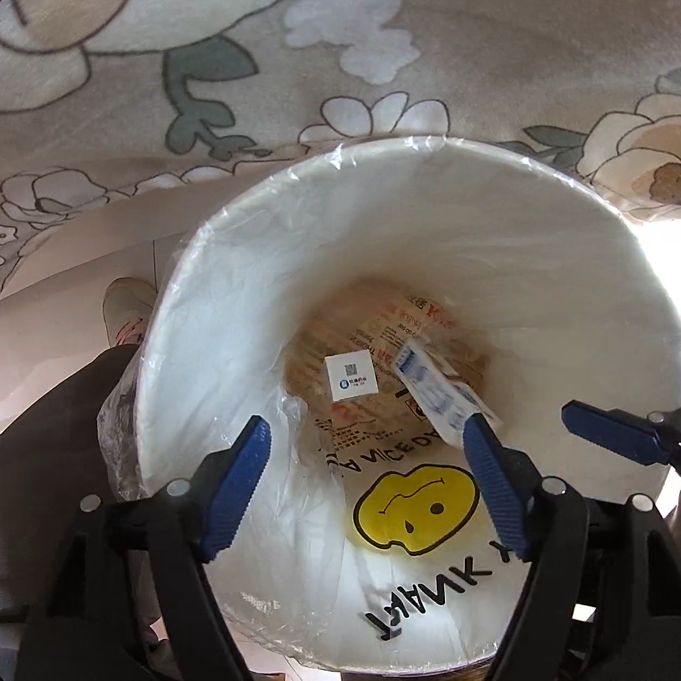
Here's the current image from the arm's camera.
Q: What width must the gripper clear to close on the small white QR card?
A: Approx. 43 mm
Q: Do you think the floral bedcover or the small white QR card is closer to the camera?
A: The floral bedcover
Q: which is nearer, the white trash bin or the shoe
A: The white trash bin
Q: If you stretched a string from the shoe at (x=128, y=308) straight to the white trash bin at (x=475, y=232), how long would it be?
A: Approx. 369 mm
